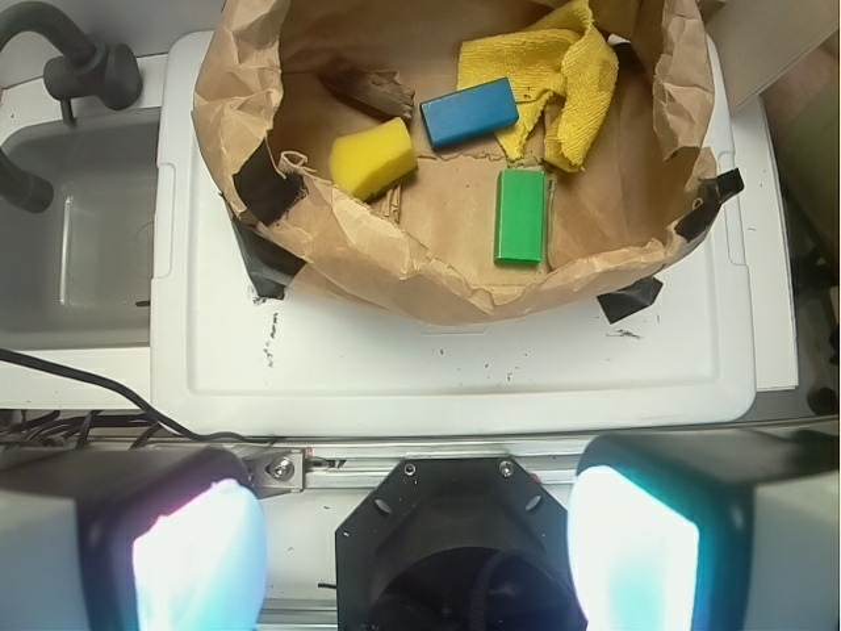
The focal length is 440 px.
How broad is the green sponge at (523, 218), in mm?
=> 33 millimetres, roughly.
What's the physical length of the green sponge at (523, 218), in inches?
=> It's about 2.5 inches long.
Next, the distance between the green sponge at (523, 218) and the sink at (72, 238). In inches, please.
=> 13.0 inches or so.
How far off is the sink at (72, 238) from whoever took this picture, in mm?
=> 312 millimetres or so.
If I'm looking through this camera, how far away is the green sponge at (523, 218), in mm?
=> Looks like 283 millimetres.
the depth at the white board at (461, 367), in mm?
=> Somewhere near 287 millimetres.
